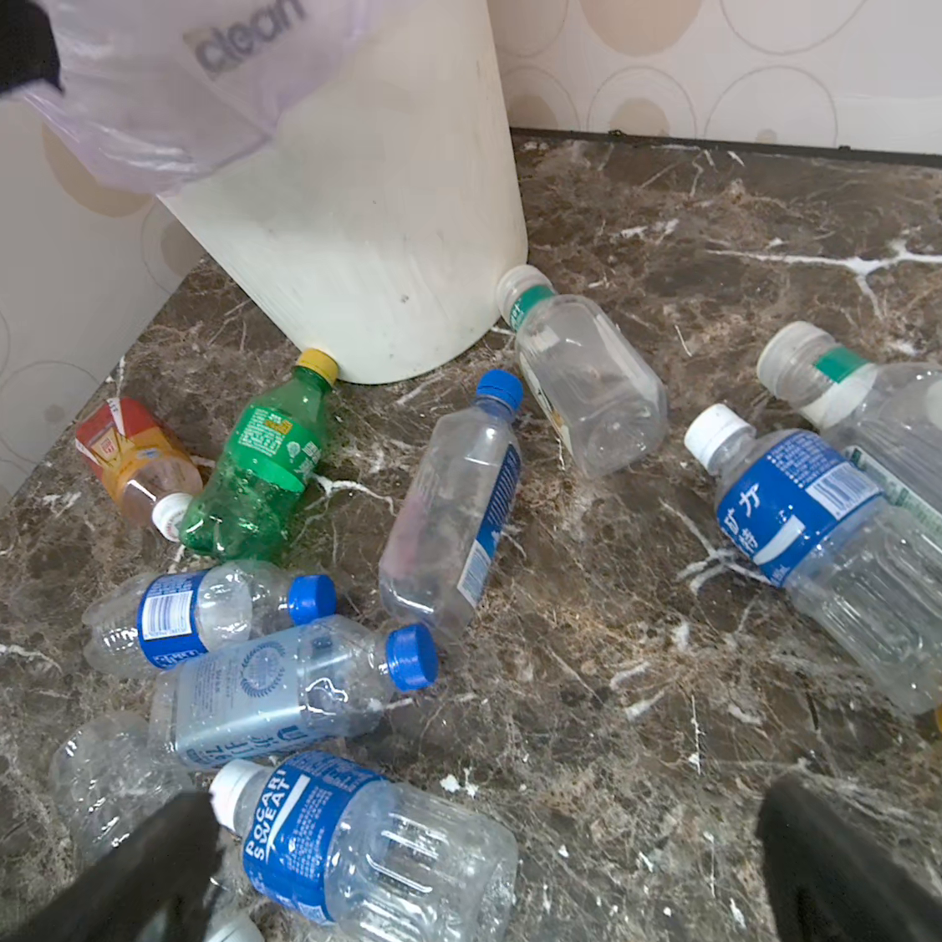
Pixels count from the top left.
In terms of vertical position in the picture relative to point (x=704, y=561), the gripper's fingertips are further down.
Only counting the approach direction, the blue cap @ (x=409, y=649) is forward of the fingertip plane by 6.8 inches.
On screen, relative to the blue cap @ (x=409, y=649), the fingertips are lower.
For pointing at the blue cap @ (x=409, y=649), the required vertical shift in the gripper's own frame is down.
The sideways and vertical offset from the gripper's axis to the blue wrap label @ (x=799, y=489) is 5.7 inches to the right and 1.1 inches down.
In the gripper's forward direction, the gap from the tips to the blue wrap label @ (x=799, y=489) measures 6.6 inches.
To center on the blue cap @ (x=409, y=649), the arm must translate left.
